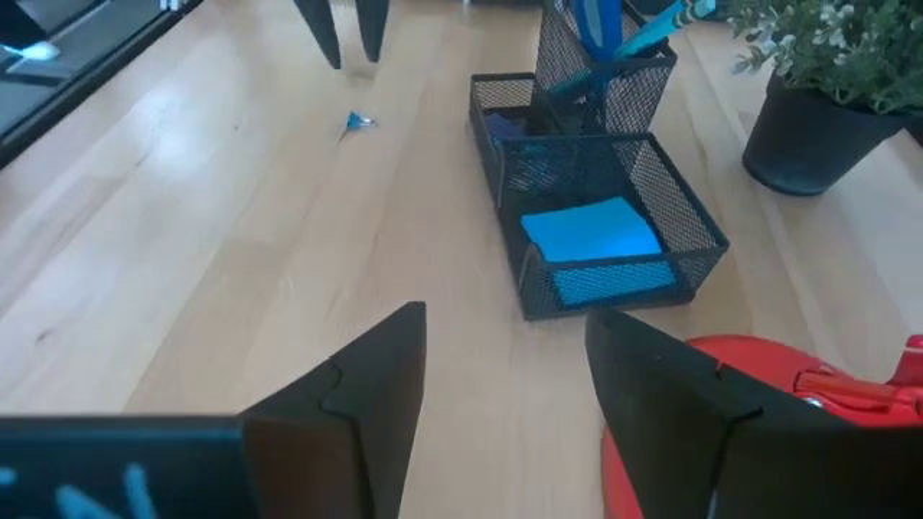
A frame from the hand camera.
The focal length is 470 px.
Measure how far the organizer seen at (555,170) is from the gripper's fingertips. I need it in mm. 246 mm
